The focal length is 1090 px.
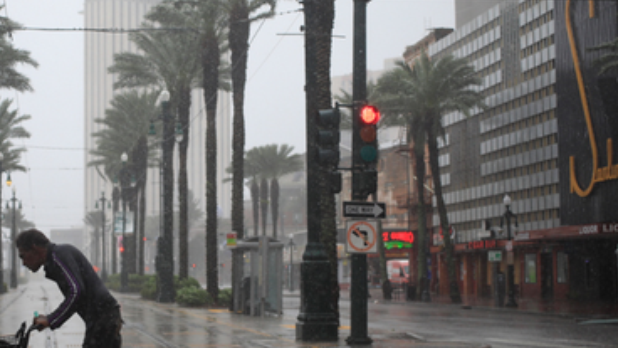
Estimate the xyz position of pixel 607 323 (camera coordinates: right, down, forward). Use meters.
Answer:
(8.88, 4.47, 33.73)

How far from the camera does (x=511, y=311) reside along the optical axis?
146 ft

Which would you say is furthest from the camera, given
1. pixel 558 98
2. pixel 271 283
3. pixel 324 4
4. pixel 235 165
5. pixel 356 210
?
pixel 558 98

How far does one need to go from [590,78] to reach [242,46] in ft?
74.7

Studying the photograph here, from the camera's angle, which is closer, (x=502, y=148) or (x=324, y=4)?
(x=324, y=4)

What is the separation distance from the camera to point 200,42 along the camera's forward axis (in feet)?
145

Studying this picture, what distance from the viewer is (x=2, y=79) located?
169 ft

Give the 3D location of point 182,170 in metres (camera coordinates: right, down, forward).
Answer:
(-6.00, -0.16, 51.58)

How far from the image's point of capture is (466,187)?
80105 mm

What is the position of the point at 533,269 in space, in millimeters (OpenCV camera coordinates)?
(13016, 5582, 65369)

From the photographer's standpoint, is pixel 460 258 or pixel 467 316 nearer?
pixel 467 316

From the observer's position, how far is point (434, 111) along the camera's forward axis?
57.8 meters

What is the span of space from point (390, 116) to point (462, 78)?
5.46 m

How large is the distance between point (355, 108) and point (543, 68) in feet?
158

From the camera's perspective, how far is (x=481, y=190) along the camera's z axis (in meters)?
76.8

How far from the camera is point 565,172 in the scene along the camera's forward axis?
200ft

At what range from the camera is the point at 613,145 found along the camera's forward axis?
2128 inches

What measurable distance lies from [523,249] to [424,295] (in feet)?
35.6

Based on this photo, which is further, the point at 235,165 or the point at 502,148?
the point at 502,148

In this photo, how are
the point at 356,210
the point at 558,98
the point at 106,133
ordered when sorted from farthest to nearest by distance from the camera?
1. the point at 106,133
2. the point at 558,98
3. the point at 356,210

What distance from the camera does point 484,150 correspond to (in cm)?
7581

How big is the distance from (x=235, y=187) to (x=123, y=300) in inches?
709

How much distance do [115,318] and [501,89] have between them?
66.1 m
